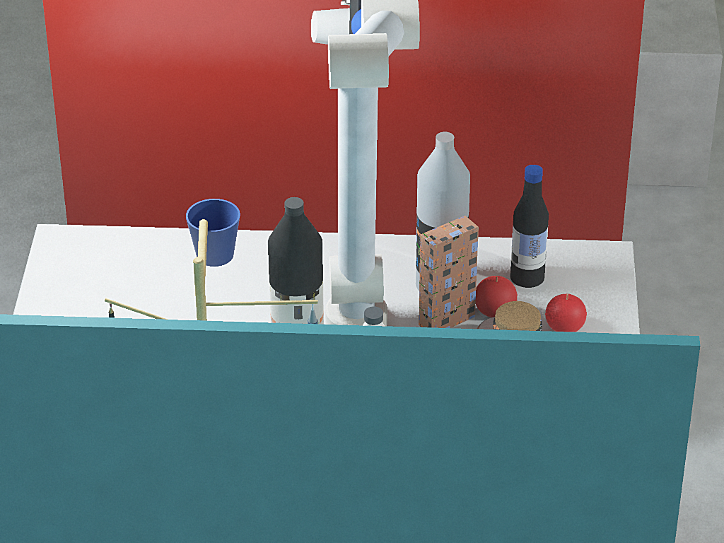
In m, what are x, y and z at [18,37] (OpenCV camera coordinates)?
(-0.935, -0.638, 5.922)

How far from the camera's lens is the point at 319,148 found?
412.2cm

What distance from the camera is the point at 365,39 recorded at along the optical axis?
3233 millimetres

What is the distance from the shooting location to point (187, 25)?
3961mm

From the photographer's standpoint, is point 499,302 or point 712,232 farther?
point 712,232

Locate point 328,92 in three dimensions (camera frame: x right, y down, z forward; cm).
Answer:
(-6.2, -33.2, 404.0)

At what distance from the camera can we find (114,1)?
12.912 ft

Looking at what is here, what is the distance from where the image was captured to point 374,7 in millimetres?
3383

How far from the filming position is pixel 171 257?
3.826 metres

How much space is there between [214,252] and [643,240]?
200.5cm

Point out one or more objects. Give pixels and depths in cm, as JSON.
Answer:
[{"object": "bottle", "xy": [295, 266], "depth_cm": 346.0}, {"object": "box", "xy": [448, 274], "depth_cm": 359.6}]

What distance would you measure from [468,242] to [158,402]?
0.778m

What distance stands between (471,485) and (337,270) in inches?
25.02

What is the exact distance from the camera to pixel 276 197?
13.780ft

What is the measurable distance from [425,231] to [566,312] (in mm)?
273

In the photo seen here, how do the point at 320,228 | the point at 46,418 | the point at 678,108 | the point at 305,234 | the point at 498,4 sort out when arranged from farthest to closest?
the point at 678,108, the point at 320,228, the point at 498,4, the point at 305,234, the point at 46,418

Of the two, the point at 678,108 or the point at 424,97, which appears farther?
the point at 678,108

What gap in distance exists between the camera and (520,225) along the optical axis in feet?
12.075
